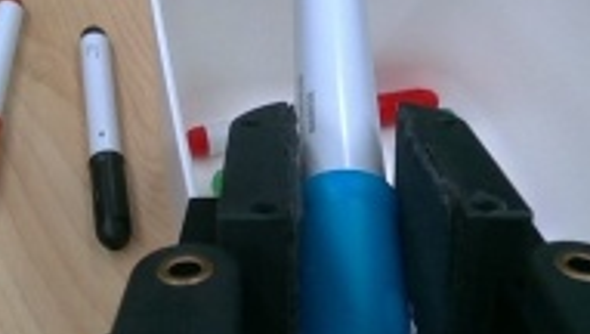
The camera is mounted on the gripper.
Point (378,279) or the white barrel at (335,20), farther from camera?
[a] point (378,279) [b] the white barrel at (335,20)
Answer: [b] the white barrel at (335,20)
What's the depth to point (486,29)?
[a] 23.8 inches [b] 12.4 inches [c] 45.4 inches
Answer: [b] 12.4 inches
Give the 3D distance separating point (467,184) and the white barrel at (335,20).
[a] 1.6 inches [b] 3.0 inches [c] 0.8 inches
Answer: [b] 3.0 inches
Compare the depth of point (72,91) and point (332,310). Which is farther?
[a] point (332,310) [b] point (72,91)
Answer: [b] point (72,91)
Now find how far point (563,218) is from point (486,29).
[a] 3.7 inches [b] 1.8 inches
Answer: [a] 3.7 inches
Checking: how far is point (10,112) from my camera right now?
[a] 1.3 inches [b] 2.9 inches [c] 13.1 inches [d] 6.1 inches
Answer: [c] 13.1 inches
